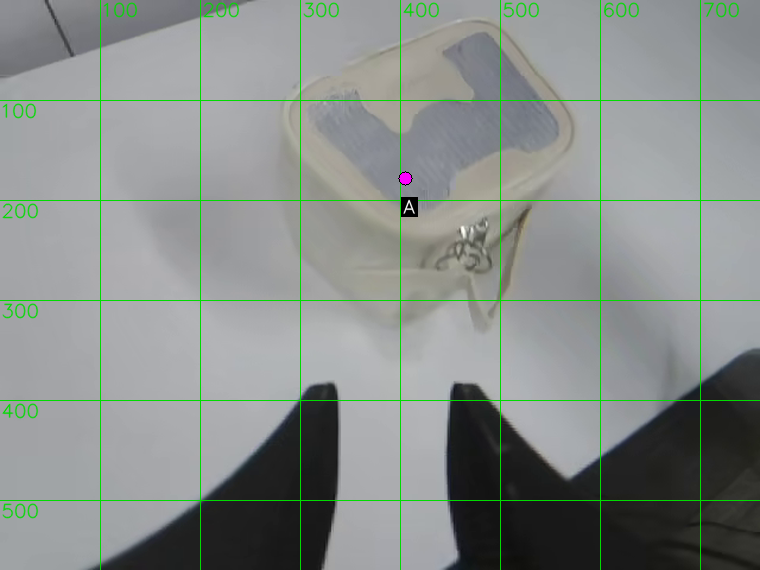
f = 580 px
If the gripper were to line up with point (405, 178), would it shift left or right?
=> Right
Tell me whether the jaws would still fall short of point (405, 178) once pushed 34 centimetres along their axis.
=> No
